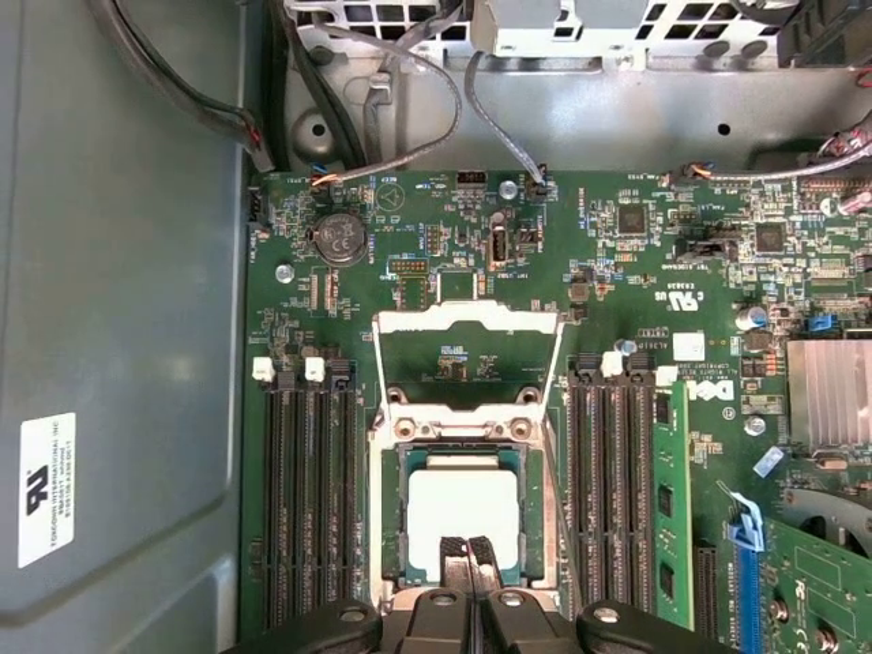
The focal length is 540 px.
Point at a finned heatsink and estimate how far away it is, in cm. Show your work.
Location: (829, 397)
Opposite edges: (829, 339), (829, 446)
Apparent size = 446 - 339 = 107 px
Actual size ≈ 4.2 cm
Depth = focal length × actual size / apparent size = 540 × 4.2 / 107 = 21.2 cm
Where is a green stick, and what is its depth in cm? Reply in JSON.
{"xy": [669, 504], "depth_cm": 19.9}
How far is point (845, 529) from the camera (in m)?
0.168
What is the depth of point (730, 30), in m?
0.232
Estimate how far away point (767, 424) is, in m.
0.220
